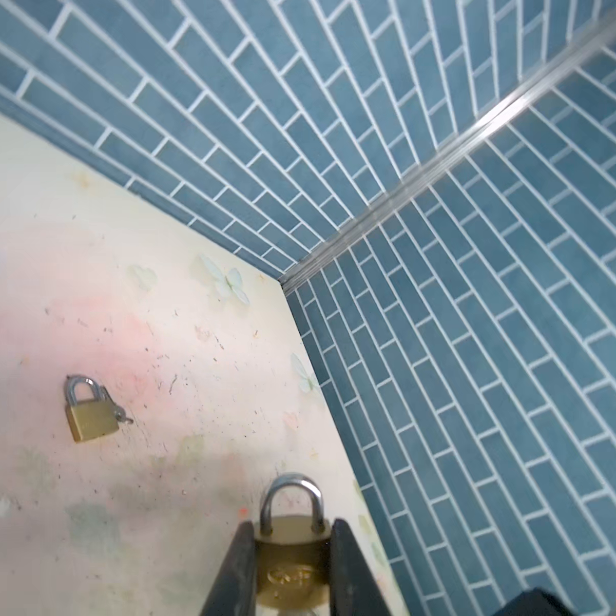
Moving the small padlock at x=92, y=416 so it sits at the brass padlock at x=290, y=537: farther from the camera, or closer to the camera?
A: closer
B: farther
Answer: A
Left or right: which way does the brass padlock at x=290, y=537 travel to reach the small padlock at x=92, y=416 in this shot?
A: right
B: left
Answer: B
